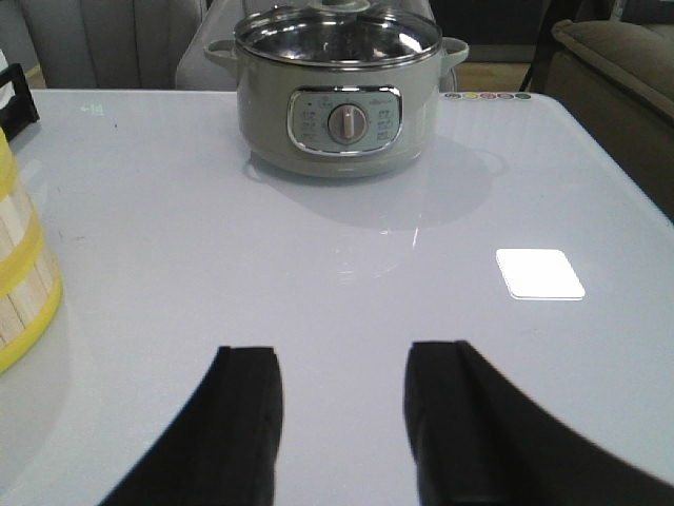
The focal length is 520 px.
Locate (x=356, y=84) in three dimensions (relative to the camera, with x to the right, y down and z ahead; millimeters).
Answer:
(23, -156, 519)

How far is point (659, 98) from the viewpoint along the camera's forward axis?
1142 mm

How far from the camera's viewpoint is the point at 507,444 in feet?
0.261

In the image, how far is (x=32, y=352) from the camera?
0.398 meters

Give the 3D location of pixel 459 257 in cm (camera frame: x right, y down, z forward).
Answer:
(12.1, 1.6, 49.7)

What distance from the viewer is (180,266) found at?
1.582 feet

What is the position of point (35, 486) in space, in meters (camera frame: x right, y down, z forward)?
(-0.179, 0.148, 0.314)

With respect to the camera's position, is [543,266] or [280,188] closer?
[543,266]

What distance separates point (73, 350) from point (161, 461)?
14.55 inches

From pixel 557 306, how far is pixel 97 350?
37.6 cm

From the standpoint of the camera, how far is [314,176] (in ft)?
2.034

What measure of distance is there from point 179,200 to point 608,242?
0.450 m

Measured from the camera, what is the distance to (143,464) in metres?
0.077

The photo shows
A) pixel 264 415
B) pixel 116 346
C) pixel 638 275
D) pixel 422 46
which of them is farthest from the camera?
pixel 422 46

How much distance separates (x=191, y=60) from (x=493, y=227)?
628 mm

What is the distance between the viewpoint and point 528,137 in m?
0.716

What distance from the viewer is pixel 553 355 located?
402 millimetres

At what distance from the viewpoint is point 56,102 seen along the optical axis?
780mm

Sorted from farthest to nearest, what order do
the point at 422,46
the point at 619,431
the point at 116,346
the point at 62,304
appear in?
the point at 422,46 → the point at 62,304 → the point at 116,346 → the point at 619,431

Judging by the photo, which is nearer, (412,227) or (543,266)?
(543,266)

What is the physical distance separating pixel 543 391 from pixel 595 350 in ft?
0.217

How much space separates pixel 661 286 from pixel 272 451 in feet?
1.600

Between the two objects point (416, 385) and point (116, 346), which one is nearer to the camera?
point (416, 385)
